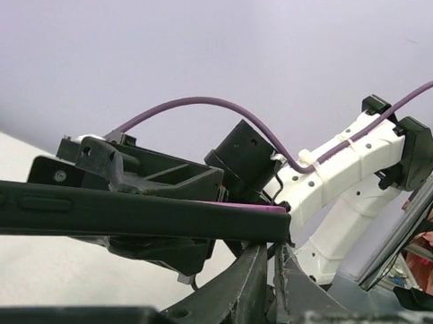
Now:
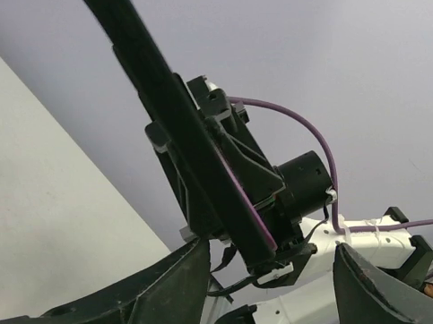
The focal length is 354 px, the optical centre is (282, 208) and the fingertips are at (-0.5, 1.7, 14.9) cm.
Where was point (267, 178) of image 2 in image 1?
[207, 180]
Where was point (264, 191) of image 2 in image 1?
[212, 189]
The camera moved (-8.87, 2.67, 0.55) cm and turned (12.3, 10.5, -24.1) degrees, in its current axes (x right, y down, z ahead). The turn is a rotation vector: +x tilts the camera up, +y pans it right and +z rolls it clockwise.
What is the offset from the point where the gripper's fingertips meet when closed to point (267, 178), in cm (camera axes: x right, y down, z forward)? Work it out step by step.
Same point in image 1: (207, 180)
Lens distortion: small
Corrected for the turn = (207, 180) rotated by (-12.3, -10.5, 24.1) degrees = (141, 211)
Parallax in x = 141 - 267 = -126 px
Pixels from centre = 141 - 282 = -141 px
Depth = (focal length * move right - pixels from centre * move ahead) / parallax = (354 * (-8.87) - (-141) * 0.55) / (-126) = (-3139.98 - (-77.55)) / (-126) = -3062.43 / (-126) = 24.3 cm
Right of the camera = (x - centre x) * depth / focal length = (267 - 282) * 24.3 / 354 = -1.0 cm
Down from the camera = (y - centre y) * depth / focal length = (178 - 208) * 24.3 / 354 = -2.1 cm
From the fingertips = (right, down, depth) - fingertips = (-1.0, -2.1, 24.3) - (-0.5, 1.7, 14.9) = (-0.5, -3.8, 9.4) cm
Between the fingers? no
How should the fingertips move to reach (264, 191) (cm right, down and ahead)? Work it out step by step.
Same point in image 1: (212, 189)
Lens distortion: small
Corrected for the turn = (212, 189) rotated by (-12.3, -10.5, 24.1) degrees = (141, 222)
Parallax in x = 141 - 264 = -123 px
Pixels from centre = 141 - 282 = -141 px
Depth = (focal length * move right - pixels from centre * move ahead) / parallax = (354 * (-8.87) - (-141) * 0.55) / (-123) = (-3139.98 - (-77.55)) / (-123) = -3062.43 / (-123) = 24.9 cm
Right of the camera = (x - centre x) * depth / focal length = (264 - 282) * 24.9 / 354 = -1.3 cm
Down from the camera = (y - centre y) * depth / focal length = (191 - 208) * 24.9 / 354 = -1.2 cm
From the fingertips = (right, down, depth) - fingertips = (-1.3, -1.2, 24.9) - (-0.5, 1.7, 14.9) = (-0.8, -2.9, 10.0) cm
Between the fingers? no
